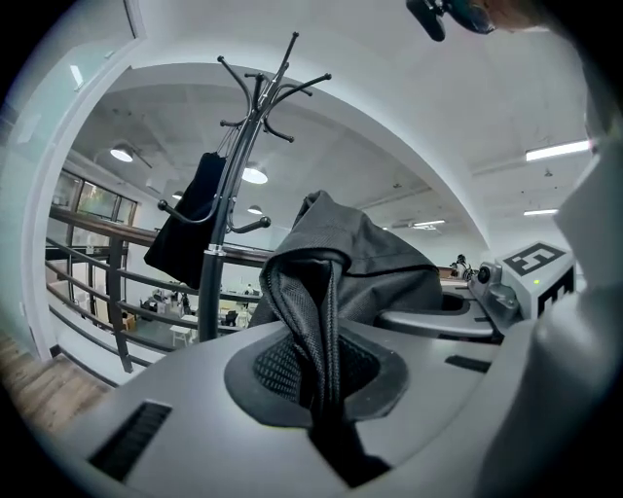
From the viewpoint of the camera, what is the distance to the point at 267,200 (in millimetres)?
4859

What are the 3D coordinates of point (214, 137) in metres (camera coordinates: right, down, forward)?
(-2.078, -2.367, 2.436)

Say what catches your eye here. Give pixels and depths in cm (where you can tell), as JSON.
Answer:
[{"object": "rack", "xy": [190, 219], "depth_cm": 27.1}, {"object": "bag", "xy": [362, 262]}]

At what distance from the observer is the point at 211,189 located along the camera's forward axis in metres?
0.288

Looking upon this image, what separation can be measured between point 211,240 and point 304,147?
137.38 inches

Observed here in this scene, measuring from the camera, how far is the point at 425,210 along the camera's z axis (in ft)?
13.572

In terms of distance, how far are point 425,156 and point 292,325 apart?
6.337 feet

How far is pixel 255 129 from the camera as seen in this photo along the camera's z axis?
1.045 ft

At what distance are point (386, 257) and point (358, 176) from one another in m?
4.184

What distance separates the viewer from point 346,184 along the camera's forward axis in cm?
410.4

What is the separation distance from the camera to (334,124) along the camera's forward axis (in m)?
2.312

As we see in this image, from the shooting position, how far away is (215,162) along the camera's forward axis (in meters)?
0.287

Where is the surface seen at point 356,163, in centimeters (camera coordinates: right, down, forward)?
(114.1, -200.8, 323.2)

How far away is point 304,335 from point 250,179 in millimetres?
2714

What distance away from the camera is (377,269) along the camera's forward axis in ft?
0.453

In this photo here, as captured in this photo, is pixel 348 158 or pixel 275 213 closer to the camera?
pixel 348 158

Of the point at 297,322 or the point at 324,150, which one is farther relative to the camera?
the point at 324,150

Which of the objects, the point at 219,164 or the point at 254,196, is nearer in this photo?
the point at 219,164
